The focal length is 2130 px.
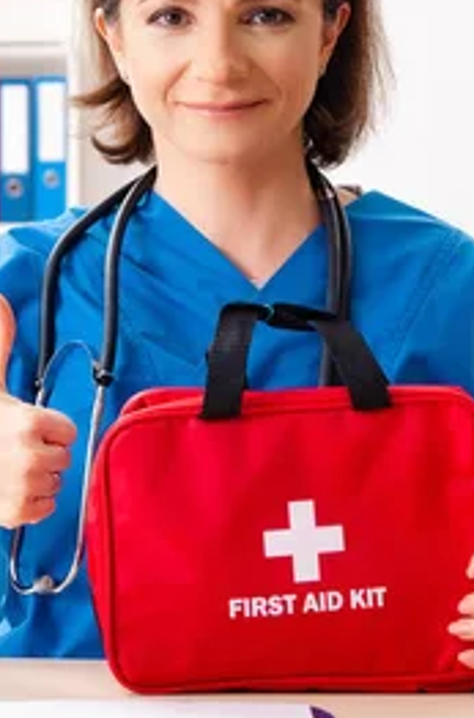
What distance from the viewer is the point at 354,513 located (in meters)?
1.42

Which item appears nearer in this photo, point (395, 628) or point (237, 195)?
point (395, 628)

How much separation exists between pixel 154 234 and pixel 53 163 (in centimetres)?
271

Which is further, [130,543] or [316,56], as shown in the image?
[316,56]

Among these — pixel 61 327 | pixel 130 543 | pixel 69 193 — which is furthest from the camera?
pixel 69 193

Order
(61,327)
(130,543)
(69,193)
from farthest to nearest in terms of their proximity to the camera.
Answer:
(69,193)
(61,327)
(130,543)

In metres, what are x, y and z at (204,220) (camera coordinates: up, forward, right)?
(0.11, 1.70, -0.03)

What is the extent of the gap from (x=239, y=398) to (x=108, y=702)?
216 millimetres

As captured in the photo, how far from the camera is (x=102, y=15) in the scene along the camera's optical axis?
175cm

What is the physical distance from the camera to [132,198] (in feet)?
5.55

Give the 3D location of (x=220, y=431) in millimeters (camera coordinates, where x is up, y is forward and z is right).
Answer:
(-48, 1419, -11)

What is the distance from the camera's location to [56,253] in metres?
1.66

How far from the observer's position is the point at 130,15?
5.54 ft

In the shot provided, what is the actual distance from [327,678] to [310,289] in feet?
1.22

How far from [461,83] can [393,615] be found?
3.33 meters

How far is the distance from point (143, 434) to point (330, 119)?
0.54m

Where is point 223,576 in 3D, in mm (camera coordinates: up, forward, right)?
(-144, 1415, -9)

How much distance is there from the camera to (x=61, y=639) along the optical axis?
1.64 meters

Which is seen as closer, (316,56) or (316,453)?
(316,453)

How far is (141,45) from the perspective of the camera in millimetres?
1681

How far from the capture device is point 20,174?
438 cm

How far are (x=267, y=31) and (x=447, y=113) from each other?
303cm

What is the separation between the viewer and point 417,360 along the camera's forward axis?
5.49 ft
